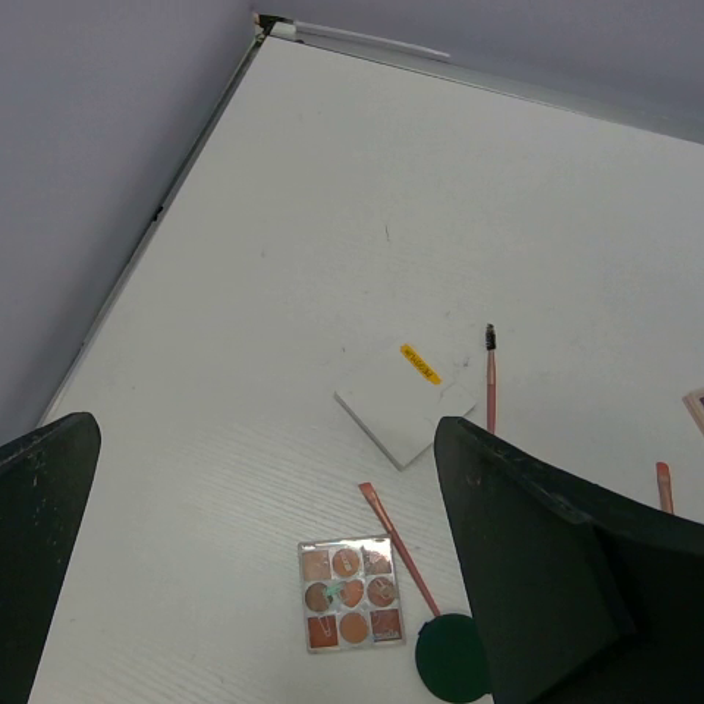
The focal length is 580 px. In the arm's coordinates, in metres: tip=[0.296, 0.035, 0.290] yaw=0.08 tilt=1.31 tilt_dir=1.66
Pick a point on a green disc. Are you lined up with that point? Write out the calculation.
Green disc: at (452, 657)
Spot straight below the gripper: (293, 549)
Offset right in the picture: about 0.102 m
Offset up in the picture: about -0.067 m
Picture right, in the arm's axes = (cos(yaw), sin(yaw)) = (cos(0.08), sin(0.08)) = (0.997, 0.080)
Picture up, in the arm's axes = (-sin(yaw), cos(yaw)) = (-0.080, 0.997)
Move = offset right * picture right + offset up * picture up = 0.102 * (0.997, 0.080) + (-0.067) * (-0.080, 0.997) = (0.107, -0.059) m
Goal = tip + move = (0.296, 0.035) + (0.107, -0.059) = (0.403, -0.024) m
Distance to move = sqrt(0.107^2 + (-0.059)^2) = 0.122 m
Lined up (within 0.02 m)? 0.122 >= 0.02, so no
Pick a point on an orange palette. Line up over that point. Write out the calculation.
Orange palette: at (349, 593)
Spot straight below the gripper: (293, 549)
Offset right in the picture: about 0.038 m
Offset up in the picture: about -0.028 m
Picture right, in the arm's axes = (cos(yaw), sin(yaw)) = (cos(0.08), sin(0.08)) = (0.997, 0.080)
Picture up, in the arm's axes = (-sin(yaw), cos(yaw)) = (-0.080, 0.997)
Move = offset right * picture right + offset up * picture up = 0.038 * (0.997, 0.080) + (-0.028) * (-0.080, 0.997) = (0.040, -0.025) m
Goal = tip + move = (0.296, 0.035) + (0.040, -0.025) = (0.336, 0.010) m
Distance to move = sqrt(0.040^2 + (-0.025)^2) = 0.047 m
Lined up already (within 0.02 m)? 0.047 >= 0.02, so no
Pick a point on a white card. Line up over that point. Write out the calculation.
White card: at (407, 401)
Spot straight below the gripper: (293, 549)
Offset right in the picture: about 0.085 m
Offset up in the picture: about 0.105 m
Picture right, in the arm's axes = (cos(yaw), sin(yaw)) = (cos(0.08), sin(0.08)) = (0.997, 0.080)
Picture up, in the arm's axes = (-sin(yaw), cos(yaw)) = (-0.080, 0.997)
Move = offset right * picture right + offset up * picture up = 0.085 * (0.997, 0.080) + 0.105 * (-0.080, 0.997) = (0.076, 0.111) m
Goal = tip + move = (0.296, 0.035) + (0.076, 0.111) = (0.372, 0.146) m
Distance to move = sqrt(0.076^2 + 0.111^2) = 0.135 m
Lined up already (within 0.02 m)? 0.135 >= 0.02, so no
